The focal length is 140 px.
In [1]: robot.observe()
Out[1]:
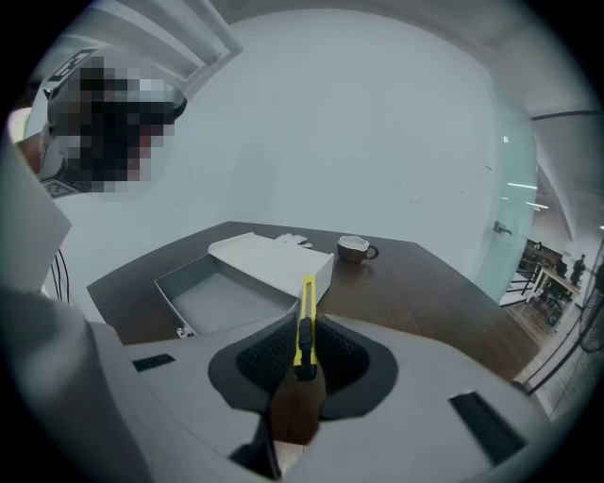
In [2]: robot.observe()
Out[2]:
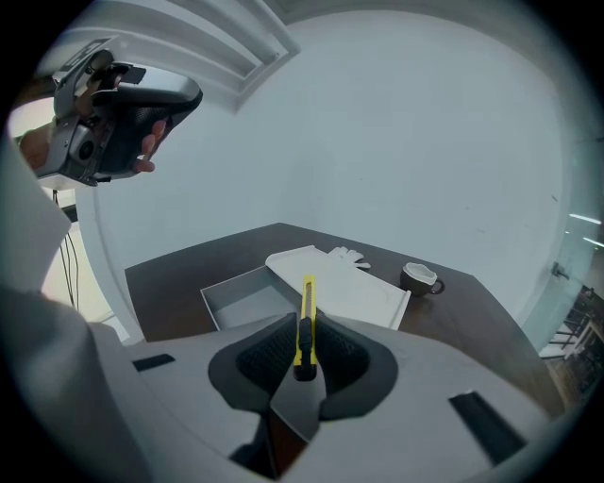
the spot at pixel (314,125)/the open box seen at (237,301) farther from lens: The spot at pixel (314,125).
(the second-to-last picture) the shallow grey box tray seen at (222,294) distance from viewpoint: 25.7 cm.
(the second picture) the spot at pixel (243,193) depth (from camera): 102.6 cm.
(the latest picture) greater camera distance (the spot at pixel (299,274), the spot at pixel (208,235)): The spot at pixel (208,235).
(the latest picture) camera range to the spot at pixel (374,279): 26.0 cm.
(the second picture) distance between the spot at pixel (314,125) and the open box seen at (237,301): 88.8 cm.
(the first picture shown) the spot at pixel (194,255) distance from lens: 41.6 cm.
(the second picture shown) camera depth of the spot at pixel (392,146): 54.7 cm.
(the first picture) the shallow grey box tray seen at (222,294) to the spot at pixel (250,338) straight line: 24.9 cm.
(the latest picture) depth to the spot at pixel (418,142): 48.5 cm.
